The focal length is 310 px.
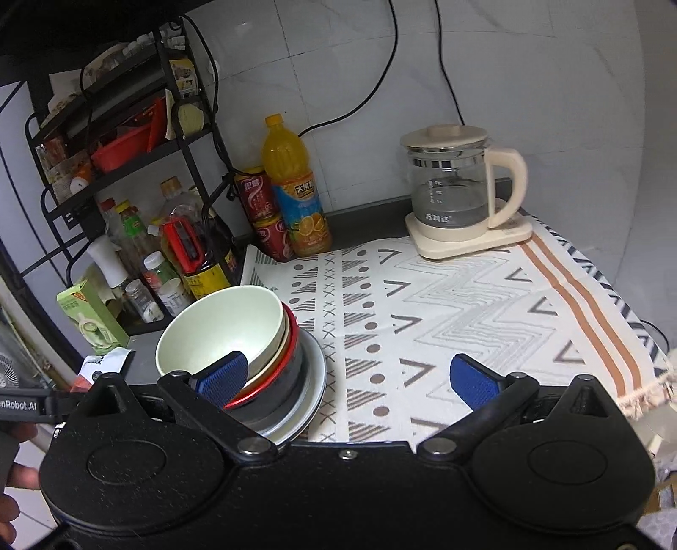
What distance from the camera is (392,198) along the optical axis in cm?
65.8

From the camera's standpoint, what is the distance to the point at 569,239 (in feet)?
2.463

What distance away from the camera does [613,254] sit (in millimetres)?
802

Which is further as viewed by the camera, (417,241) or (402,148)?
(402,148)

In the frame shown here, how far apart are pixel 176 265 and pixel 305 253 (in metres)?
0.254

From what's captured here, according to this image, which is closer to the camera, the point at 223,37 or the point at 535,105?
the point at 223,37

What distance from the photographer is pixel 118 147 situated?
1.207 feet

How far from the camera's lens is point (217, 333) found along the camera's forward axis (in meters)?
0.364

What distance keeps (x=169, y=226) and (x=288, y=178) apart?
22.0 cm

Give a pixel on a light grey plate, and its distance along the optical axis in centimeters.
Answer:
(313, 381), 33.0 centimeters

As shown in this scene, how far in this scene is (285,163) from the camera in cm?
51.0

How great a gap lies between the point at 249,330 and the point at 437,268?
310 mm

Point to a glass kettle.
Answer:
[457, 195]

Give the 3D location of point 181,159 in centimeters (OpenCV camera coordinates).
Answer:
(-34.3, -24.8, 55.1)

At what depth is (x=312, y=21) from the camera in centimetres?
42.6

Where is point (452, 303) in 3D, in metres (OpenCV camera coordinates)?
(0.150, 0.035, 0.434)

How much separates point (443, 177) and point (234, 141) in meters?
0.402

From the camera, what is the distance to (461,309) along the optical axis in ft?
1.377

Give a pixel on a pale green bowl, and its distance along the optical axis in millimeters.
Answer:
[224,334], 367 millimeters

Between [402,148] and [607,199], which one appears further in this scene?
[607,199]
